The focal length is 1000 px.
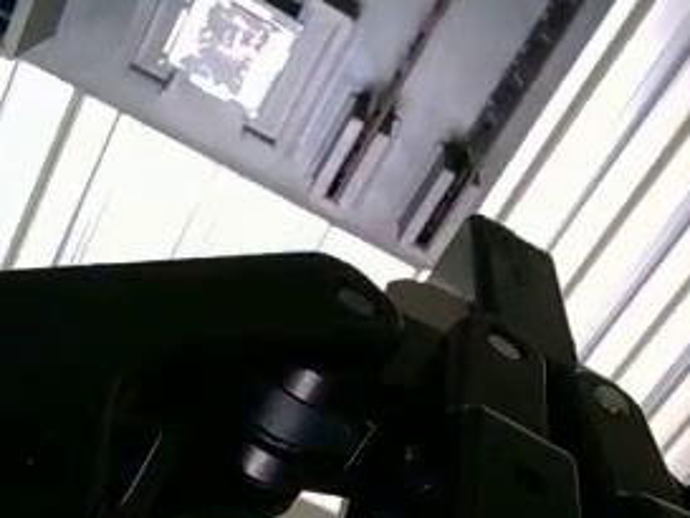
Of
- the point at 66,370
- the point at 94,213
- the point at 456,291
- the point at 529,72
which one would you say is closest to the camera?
the point at 66,370

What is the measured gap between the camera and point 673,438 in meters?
0.413

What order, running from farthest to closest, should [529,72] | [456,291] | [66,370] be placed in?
[529,72]
[456,291]
[66,370]

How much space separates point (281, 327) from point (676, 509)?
0.045 meters

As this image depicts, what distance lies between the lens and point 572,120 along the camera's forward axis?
359mm

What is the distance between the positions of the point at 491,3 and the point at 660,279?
0.417ft

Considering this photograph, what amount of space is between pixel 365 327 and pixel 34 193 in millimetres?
311

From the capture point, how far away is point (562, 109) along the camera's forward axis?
35.8 centimetres

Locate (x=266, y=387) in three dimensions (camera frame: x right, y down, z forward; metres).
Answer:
(-0.008, 0.013, 0.103)

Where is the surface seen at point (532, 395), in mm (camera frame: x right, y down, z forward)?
(21, 15, 110)

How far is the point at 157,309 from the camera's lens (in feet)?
0.315

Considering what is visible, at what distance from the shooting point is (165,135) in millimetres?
375

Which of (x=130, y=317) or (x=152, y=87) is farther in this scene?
(x=152, y=87)

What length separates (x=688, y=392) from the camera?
40.3 cm

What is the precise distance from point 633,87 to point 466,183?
0.071 m

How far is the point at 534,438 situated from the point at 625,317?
12.10 inches

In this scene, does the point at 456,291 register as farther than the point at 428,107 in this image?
No

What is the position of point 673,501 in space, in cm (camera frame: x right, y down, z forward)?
(3.8, 2.8, 11.0)

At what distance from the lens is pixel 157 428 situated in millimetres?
98

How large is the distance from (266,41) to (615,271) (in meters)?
0.157

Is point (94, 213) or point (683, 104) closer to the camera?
point (683, 104)

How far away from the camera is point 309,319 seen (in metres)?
0.105

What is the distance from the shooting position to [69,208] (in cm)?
39.6
